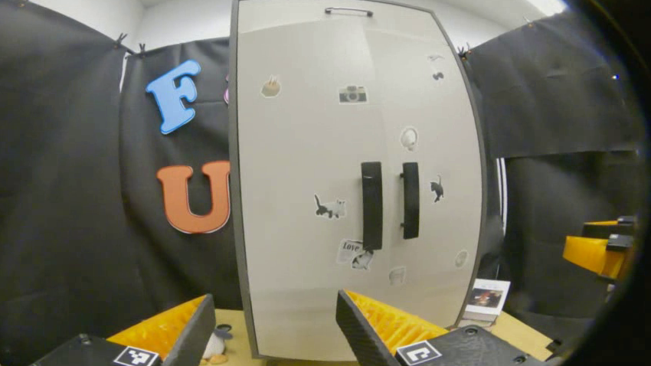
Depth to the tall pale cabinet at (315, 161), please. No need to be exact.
The tall pale cabinet at (315, 161) is at a depth of 38 centimetres.
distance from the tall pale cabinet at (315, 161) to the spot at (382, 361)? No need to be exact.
The direct distance between the tall pale cabinet at (315, 161) and the spot at (382, 361) works out to 33 centimetres.
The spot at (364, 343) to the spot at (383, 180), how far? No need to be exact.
In the real scene, the spot at (364, 343) and the spot at (383, 180) are separated by 32 centimetres, point to point.
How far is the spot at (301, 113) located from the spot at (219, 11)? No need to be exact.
The Euclidean distance from the spot at (301, 113) to the spot at (219, 11) measures 143 centimetres.
